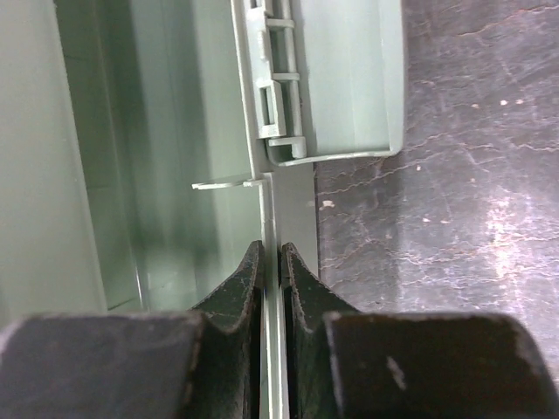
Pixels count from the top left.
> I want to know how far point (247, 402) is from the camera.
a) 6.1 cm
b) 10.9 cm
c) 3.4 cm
a)
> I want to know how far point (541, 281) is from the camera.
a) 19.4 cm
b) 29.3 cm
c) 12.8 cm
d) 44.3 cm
a)
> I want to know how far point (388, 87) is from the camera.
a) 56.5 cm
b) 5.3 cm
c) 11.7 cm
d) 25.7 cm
c)
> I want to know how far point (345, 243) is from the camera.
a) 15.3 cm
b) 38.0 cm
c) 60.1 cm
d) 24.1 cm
d)
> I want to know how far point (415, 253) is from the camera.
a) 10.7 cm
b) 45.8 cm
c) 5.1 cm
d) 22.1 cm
d)
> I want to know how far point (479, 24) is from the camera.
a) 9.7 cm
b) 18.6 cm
b)
